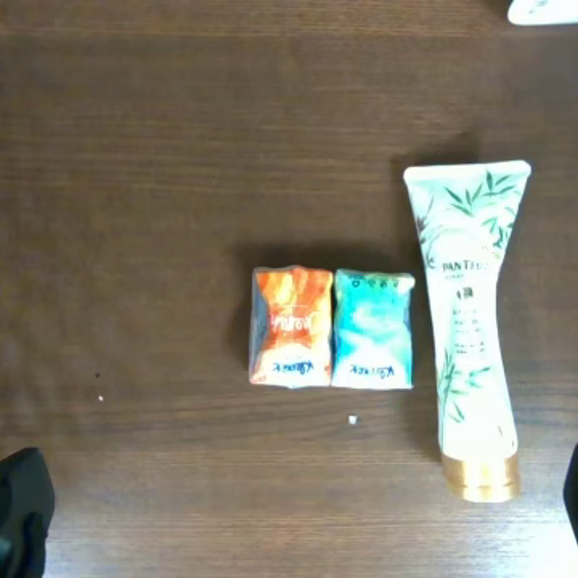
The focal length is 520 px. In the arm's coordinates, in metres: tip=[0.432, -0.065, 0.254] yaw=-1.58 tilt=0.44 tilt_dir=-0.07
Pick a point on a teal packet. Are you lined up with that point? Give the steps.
Teal packet: at (373, 294)
Where the gripper would land: (301, 337)
Error right in the picture: about 0.045 m
Error up in the picture: about 0.027 m
Picture right, in the arm's axes = (cos(yaw), sin(yaw)) = (cos(-1.58), sin(-1.58)) = (-0.009, -1.000)
Picture up, in the arm's axes = (-sin(yaw), cos(yaw)) = (1.000, -0.009)
Move = error right * picture right + error up * picture up = 0.045 * (-0.009, -1.000) + 0.027 * (1.000, -0.009) = (0.027, -0.045) m
New position = tip + move = (0.432, -0.065) + (0.027, -0.045) = (0.459, -0.110) m
Length of the move = sqrt(0.027^2 + (-0.045)^2) = 0.052 m
Lined up (within 0.02 m)? 0.052 >= 0.02, so no
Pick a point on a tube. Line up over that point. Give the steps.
Tube: at (463, 195)
Where the gripper would land: (301, 337)
Error right in the picture: about 0.100 m
Error up in the picture: about 0.089 m
Picture right, in the arm's axes = (cos(yaw), sin(yaw)) = (cos(-1.58), sin(-1.58)) = (-0.009, -1.000)
Picture up, in the arm's axes = (-sin(yaw), cos(yaw)) = (1.000, -0.009)
Move = error right * picture right + error up * picture up = 0.100 * (-0.009, -1.000) + 0.089 * (1.000, -0.009) = (0.088, -0.101) m
New position = tip + move = (0.432, -0.065) + (0.088, -0.101) = (0.520, -0.166) m
Length of the move = sqrt(0.088^2 + (-0.101)^2) = 0.134 m
Lined up already (within 0.02 m)? 0.134 >= 0.02, so no
